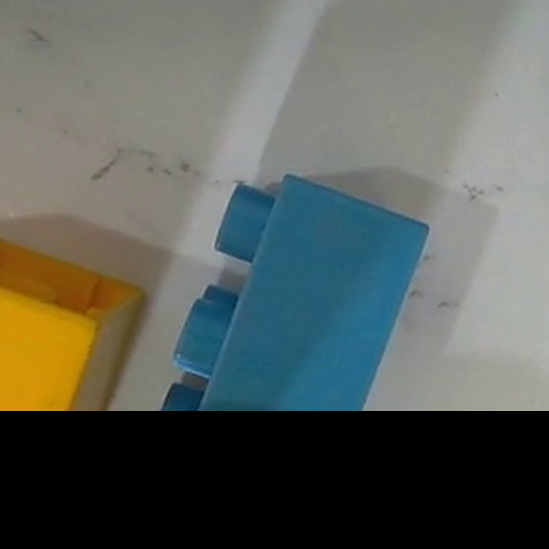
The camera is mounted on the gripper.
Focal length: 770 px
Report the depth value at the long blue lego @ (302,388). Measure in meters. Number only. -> 0.096
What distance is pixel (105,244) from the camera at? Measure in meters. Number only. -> 0.125
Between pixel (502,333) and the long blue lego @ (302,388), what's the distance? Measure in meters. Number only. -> 0.045
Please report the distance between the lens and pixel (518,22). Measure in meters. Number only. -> 0.124
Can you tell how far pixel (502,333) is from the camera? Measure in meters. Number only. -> 0.125
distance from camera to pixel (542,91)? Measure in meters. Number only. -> 0.124
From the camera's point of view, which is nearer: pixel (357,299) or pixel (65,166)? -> pixel (357,299)
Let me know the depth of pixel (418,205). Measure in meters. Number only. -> 0.125
